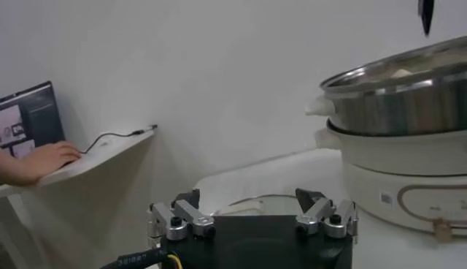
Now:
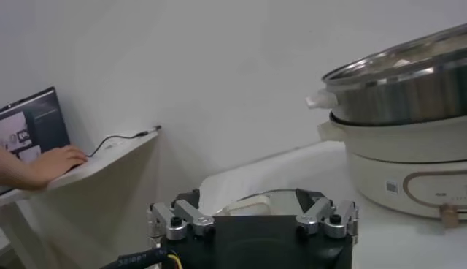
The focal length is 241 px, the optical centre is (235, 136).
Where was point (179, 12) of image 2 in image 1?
[180, 12]
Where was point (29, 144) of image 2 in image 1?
[23, 138]
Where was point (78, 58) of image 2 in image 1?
[76, 53]
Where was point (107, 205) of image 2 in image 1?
[100, 203]
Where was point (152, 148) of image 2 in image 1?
[147, 147]
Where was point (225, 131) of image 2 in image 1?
[222, 133]
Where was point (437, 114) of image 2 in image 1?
[434, 127]
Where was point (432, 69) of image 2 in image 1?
[431, 82]
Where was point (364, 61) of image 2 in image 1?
[363, 69]
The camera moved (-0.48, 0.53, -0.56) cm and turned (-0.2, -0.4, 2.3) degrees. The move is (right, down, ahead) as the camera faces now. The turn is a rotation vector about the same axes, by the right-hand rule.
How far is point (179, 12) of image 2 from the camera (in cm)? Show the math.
Match in image 1: (180, 12)
Lens distortion: small
With the camera's turn undone = (180, 12) rotated by (0.2, 0.4, -2.3) degrees = (177, 13)
Parallax in x = 177 - 179 = -2 px, too small to triangulate
Depth by eye ≈ 71.8 cm
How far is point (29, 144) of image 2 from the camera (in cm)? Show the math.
Match in image 1: (23, 138)
Lens distortion: small
With the camera's turn undone = (23, 138) rotated by (0.2, 0.4, -2.3) degrees = (26, 146)
Parallax in x = 26 - 29 = -3 px, too small to triangulate
Depth by eye ≈ 85.0 cm
